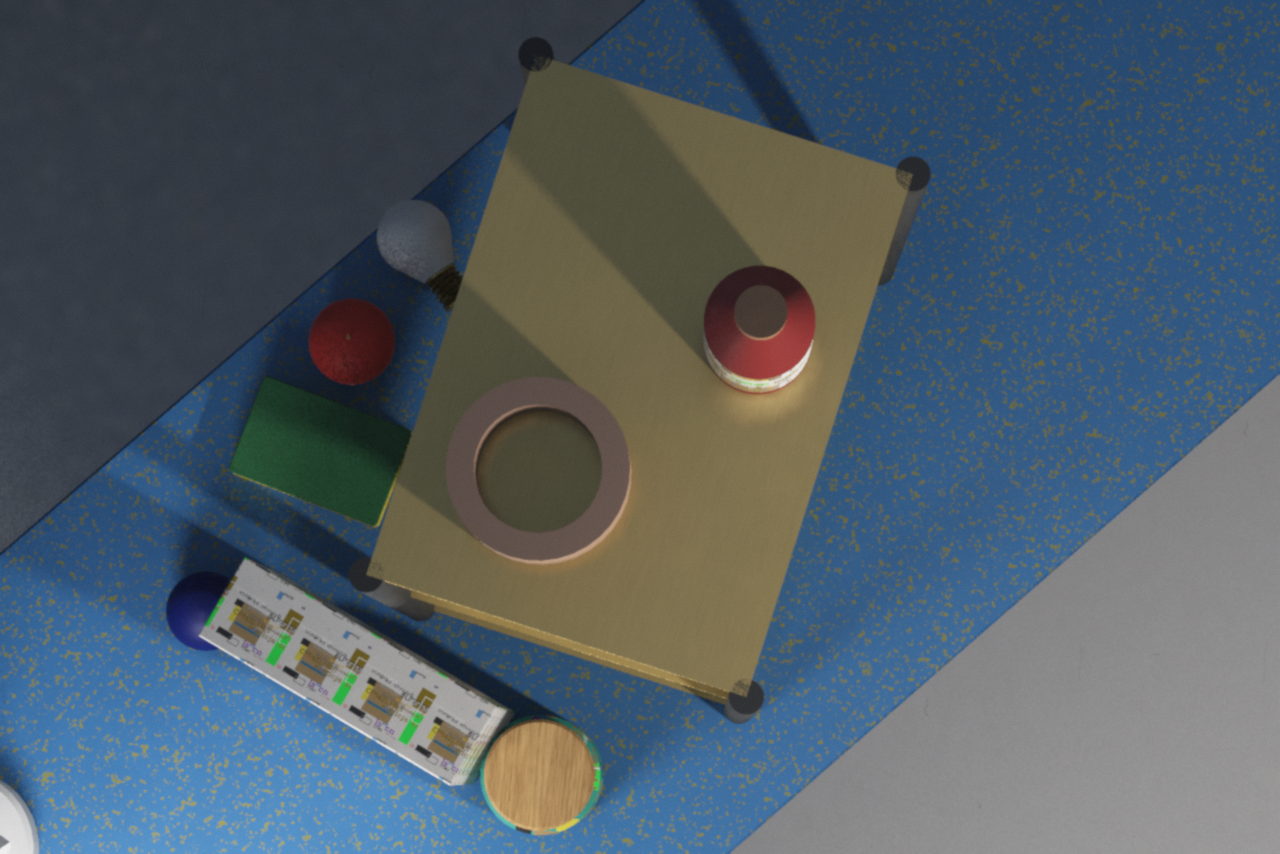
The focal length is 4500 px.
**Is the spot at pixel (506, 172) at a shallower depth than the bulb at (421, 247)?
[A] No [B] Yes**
B

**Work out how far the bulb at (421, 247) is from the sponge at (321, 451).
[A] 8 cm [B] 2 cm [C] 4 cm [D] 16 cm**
D

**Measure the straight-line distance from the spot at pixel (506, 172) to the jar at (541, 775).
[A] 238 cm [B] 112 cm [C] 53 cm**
C

